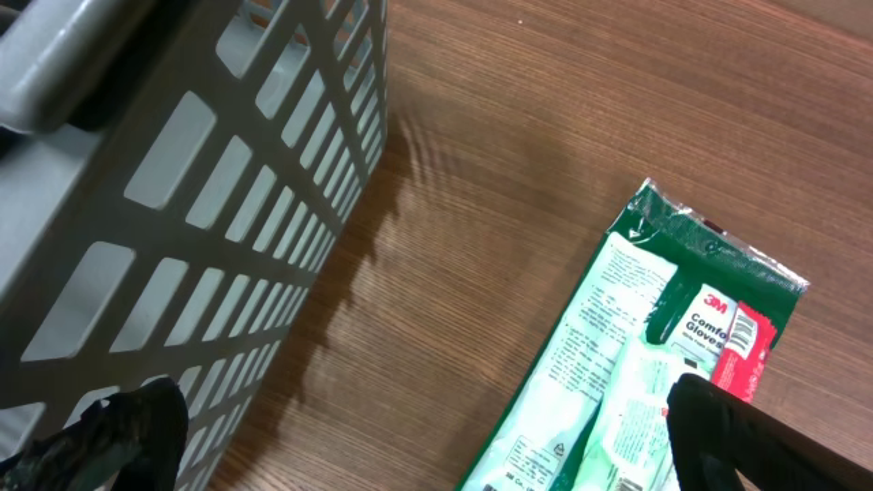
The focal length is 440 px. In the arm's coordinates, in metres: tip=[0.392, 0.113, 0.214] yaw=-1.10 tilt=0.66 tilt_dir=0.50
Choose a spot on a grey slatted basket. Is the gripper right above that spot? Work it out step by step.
Grey slatted basket: pixel (173, 212)
Going straight down, the gripper lands at: (443, 359)
Error right in the image ~ -0.073 m
Error up in the image ~ 0.047 m
Image right, in the arm's axes = (cos(yaw), sin(yaw)) = (cos(-1.10), sin(-1.10)) = (0.454, -0.891)
Image up, in the arm's axes = (-sin(yaw), cos(yaw)) = (0.891, 0.454)
Move = error right * image right + error up * image up = -0.073 * (0.454, -0.891) + 0.047 * (0.891, 0.454) = (0.009, 0.086) m
Target = tip + move = (0.392, 0.113) + (0.009, 0.086) = (0.401, 0.199) m
Length of the move = sqrt(0.009**2 + 0.086**2) = 0.086 m
Lined up (within 0.02 m)? 0.086 >= 0.02, so no
